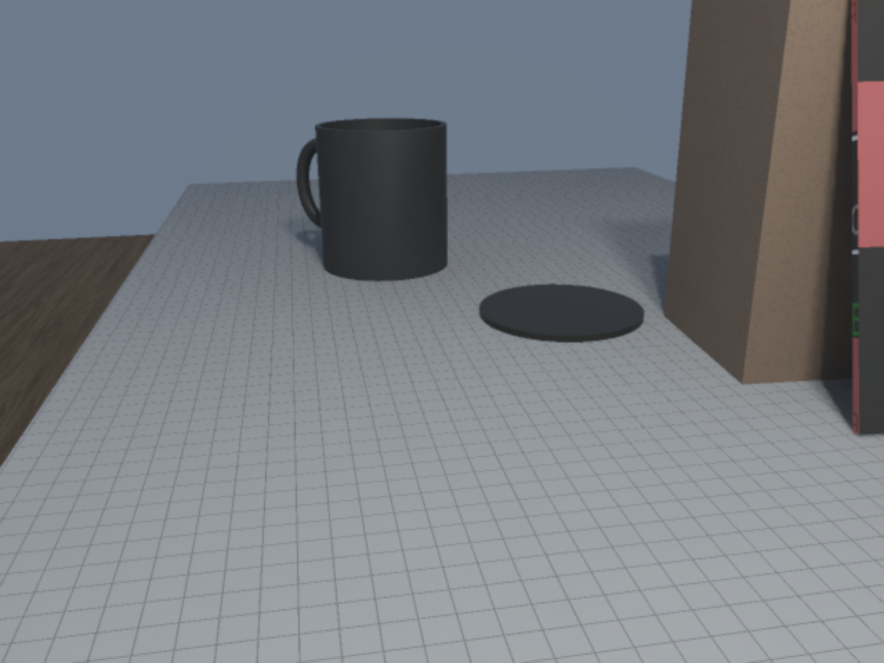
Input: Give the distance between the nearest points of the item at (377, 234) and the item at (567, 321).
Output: 6.8 centimeters
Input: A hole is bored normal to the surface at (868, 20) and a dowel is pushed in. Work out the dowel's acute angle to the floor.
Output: 16°
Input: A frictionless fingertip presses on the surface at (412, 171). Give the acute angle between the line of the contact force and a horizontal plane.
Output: 0°
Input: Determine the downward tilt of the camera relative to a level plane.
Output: 20°
